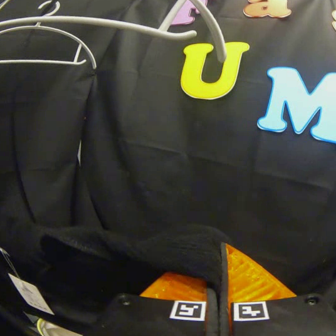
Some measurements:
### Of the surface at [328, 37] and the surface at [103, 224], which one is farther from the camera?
surface at [103, 224]

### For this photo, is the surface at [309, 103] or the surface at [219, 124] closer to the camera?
surface at [309, 103]

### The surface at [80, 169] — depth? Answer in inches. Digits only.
42.1

